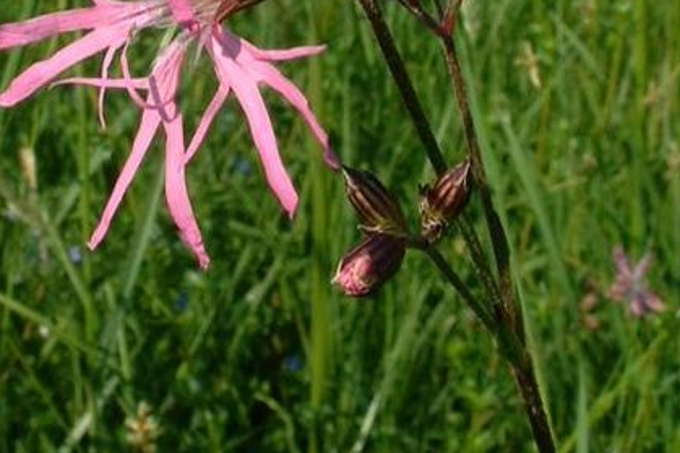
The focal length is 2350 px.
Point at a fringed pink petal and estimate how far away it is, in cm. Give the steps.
Position in the image: (255, 120)
Endpoints: (223, 31), (294, 211)
Size in pixels = sqrt((294 - 223)^2 + (211 - 31)^2) = 193 px
Real size ≈ 1.5 cm
Depth = focal length * real size / size in pixels = 2350 * 1.5 / 193 = 18.3 cm
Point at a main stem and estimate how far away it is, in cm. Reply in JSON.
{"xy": [541, 426], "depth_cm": 19.7}
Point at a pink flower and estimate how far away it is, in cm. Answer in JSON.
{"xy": [177, 20], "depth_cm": 19.4}
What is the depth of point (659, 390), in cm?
29.3
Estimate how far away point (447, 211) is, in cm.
19.5
